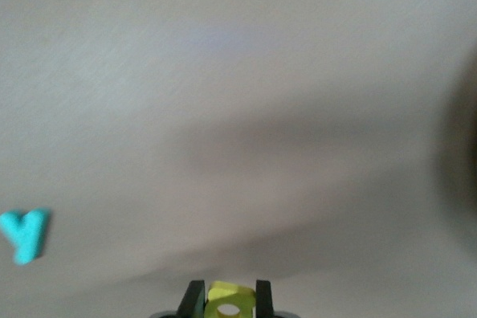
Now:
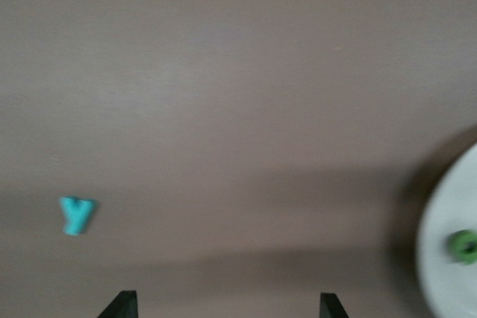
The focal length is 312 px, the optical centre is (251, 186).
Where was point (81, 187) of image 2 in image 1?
[22, 196]
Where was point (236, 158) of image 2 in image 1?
[230, 110]
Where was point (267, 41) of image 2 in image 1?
out of view
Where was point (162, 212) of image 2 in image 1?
[145, 205]
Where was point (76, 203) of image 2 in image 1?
[22, 220]
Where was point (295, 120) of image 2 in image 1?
[301, 40]
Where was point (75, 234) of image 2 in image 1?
[30, 260]
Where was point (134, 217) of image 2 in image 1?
[108, 220]
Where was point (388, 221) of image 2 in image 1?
[439, 153]
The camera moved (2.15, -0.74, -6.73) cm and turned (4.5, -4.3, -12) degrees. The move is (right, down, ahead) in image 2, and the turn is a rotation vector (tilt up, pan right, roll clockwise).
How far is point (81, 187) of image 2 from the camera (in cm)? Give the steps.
In image 1: (22, 196)
Lens distortion: small
Without the rotation = (22, 196) rotated by (-4.5, 4.3, 12) degrees = (56, 176)
Shift in x = 56 − 81 = -25 px
Pixels from centre = 56 − 251 = -195 px
Depth = (focal length × move right − pixels from centre × move ahead) ÷ shift = (312 × 2.15 − (-195) × (-6.73)) ÷ (-25) = (670.8 − 1312.35) ÷ (-25) = -641.55 ÷ (-25) = 25.7 cm
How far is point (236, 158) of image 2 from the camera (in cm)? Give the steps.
In image 1: (230, 110)
Lens distortion: small
Without the rotation = (230, 110) rotated by (-4.5, 4.3, 12) degrees = (267, 135)
Shift in x = 267 − 236 = 31 px
Pixels from centre = 267 − 251 = 16 px
Depth = (focal length × move right − pixels from centre × move ahead) ÷ shift = (312 × 2.15 − 16 × (-6.73)) ÷ 31 = (670.8 − (-107.68)) ÷ 31 = 778.48 ÷ 31 = 25.1 cm
